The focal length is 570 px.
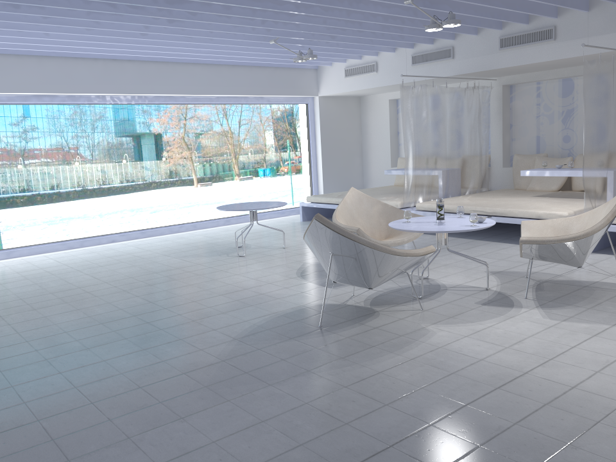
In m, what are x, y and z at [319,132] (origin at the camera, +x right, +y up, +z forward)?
(0.21, 1.71, 9.87)

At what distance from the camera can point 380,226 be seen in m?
5.57

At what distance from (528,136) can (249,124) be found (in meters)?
5.20

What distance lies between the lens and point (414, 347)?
3333 mm

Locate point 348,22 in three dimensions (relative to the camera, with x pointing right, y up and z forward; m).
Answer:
(0.45, 2.32, 6.31)

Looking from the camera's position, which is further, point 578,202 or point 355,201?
point 578,202

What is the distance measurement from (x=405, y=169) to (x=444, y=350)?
14.0 feet

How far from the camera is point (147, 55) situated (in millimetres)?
7415

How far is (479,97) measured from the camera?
26.0 feet

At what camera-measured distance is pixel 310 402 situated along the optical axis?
2700 millimetres

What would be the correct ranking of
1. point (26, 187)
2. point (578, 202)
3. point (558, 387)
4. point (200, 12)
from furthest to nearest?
point (26, 187), point (578, 202), point (200, 12), point (558, 387)

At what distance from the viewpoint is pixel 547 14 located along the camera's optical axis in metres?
6.28

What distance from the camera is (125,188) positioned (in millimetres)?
9578

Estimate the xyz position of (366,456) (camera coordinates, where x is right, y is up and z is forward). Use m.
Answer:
(0.23, -0.88, 2.22)

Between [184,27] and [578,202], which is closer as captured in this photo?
[184,27]

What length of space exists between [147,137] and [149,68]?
2092 mm

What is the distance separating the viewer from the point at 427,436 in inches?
92.2

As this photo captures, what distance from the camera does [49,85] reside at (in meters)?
7.04

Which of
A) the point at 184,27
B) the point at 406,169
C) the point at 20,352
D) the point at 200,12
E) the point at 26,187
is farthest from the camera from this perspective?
the point at 26,187

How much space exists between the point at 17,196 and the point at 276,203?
4.43m

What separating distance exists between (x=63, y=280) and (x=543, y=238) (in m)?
4.44

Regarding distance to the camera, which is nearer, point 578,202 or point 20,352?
point 20,352

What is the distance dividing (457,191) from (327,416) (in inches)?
228
